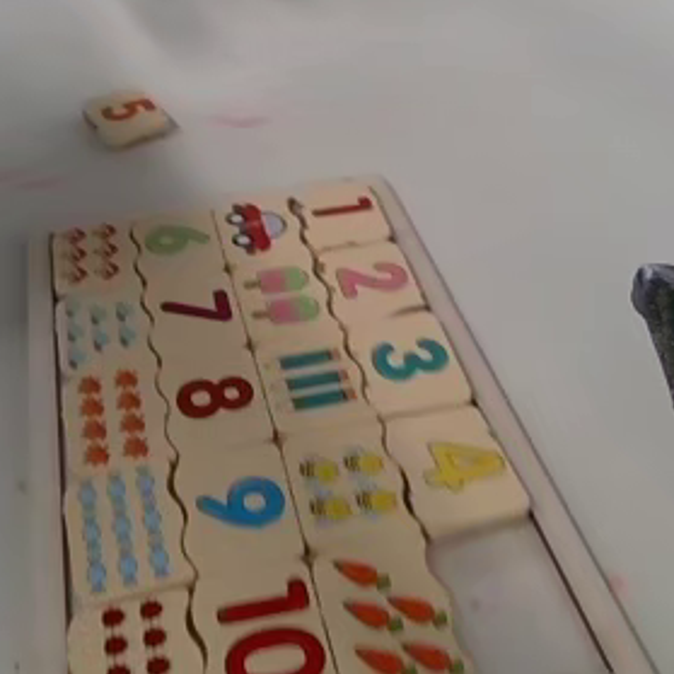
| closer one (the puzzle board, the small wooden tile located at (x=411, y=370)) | the puzzle board |
